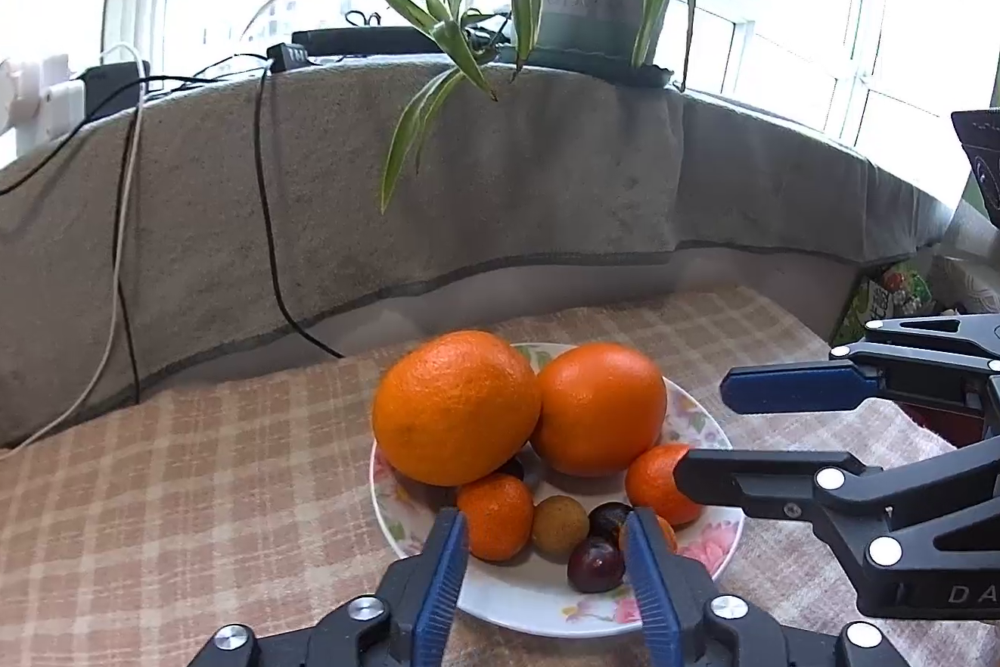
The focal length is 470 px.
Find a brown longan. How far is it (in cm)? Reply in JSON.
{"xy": [560, 525], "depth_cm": 19.1}
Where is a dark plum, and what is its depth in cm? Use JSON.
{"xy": [596, 565], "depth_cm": 17.7}
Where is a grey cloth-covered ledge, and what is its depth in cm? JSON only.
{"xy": [330, 215], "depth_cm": 26.0}
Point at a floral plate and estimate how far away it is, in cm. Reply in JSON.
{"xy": [526, 597], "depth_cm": 17.1}
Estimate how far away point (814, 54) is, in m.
1.156
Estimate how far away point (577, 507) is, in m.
0.197
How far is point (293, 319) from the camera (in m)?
0.287
